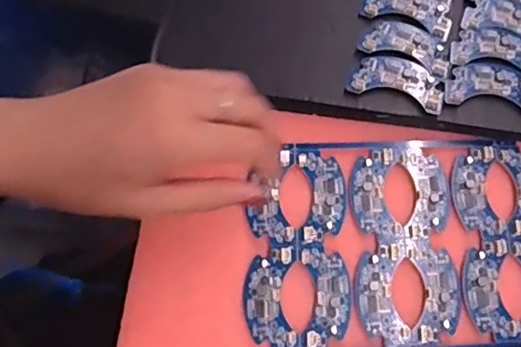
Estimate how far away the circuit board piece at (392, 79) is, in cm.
38.9
